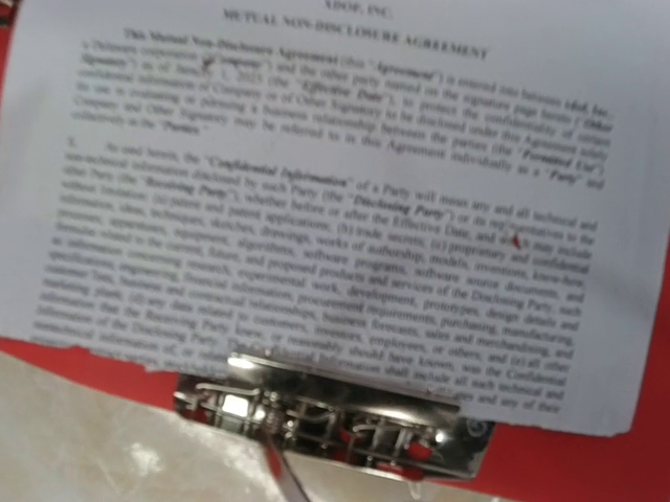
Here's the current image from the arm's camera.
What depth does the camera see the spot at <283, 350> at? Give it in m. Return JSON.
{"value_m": 0.156}
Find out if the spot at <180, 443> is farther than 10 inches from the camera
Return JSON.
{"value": false}
